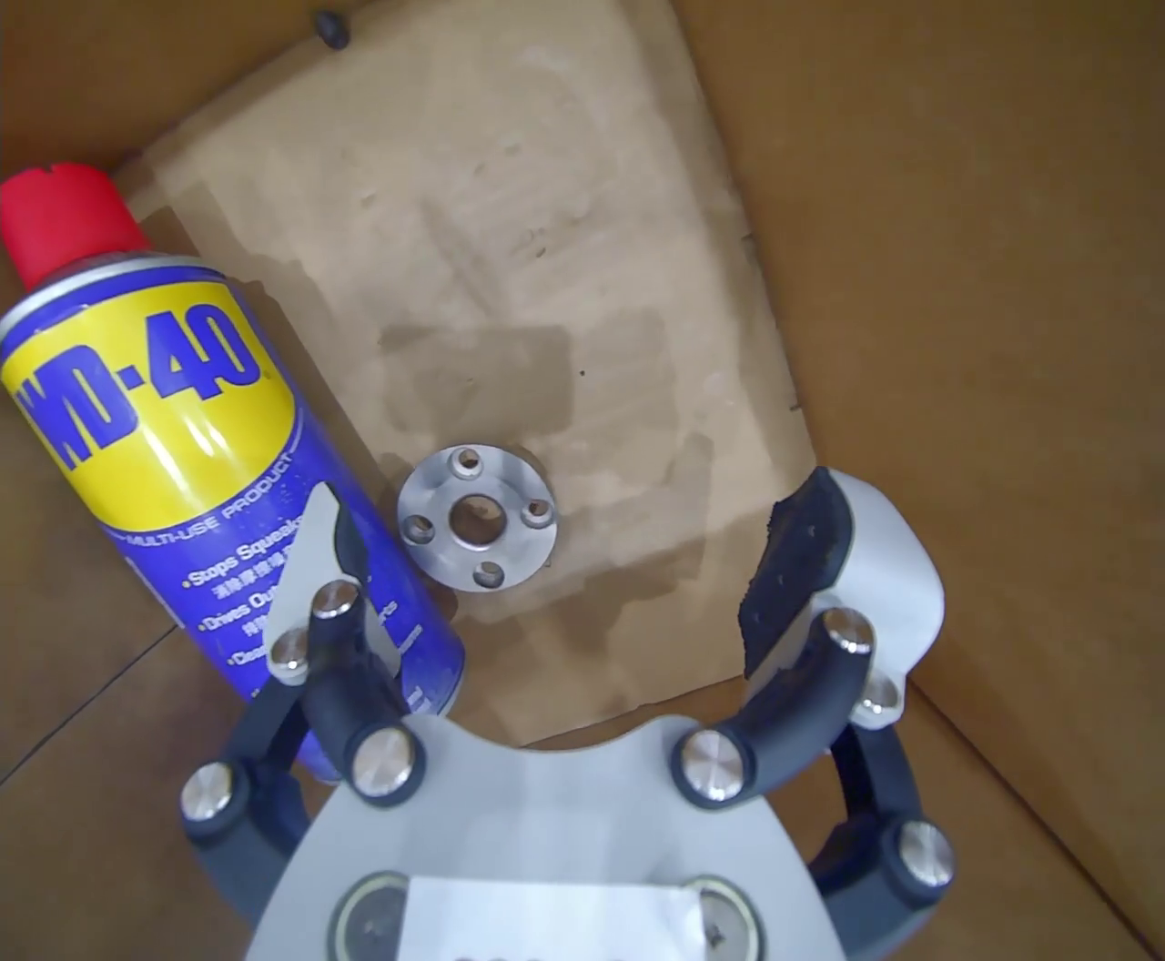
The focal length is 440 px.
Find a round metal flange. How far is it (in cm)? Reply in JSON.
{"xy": [477, 519], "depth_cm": 15.3}
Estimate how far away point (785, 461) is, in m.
0.167
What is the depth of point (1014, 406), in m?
0.076
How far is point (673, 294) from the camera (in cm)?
14.7
